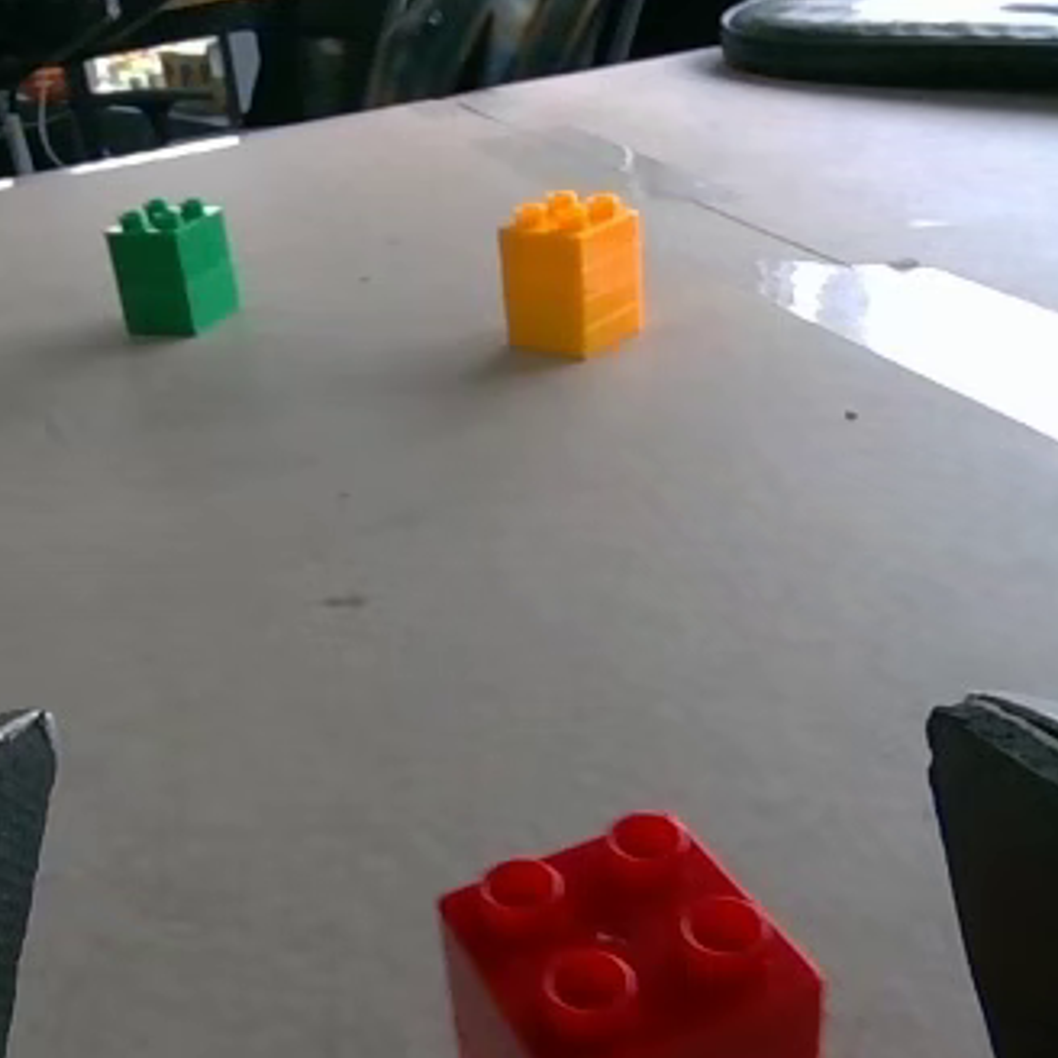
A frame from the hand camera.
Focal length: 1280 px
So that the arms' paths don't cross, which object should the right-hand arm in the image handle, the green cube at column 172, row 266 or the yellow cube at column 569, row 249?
the yellow cube
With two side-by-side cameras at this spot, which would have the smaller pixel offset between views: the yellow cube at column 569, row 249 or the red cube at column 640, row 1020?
the yellow cube
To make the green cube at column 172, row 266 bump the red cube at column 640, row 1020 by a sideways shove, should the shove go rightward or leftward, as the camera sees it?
rightward
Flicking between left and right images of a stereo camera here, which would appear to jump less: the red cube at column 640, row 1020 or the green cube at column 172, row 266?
the green cube
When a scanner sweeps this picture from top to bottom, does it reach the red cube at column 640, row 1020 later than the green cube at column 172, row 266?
yes
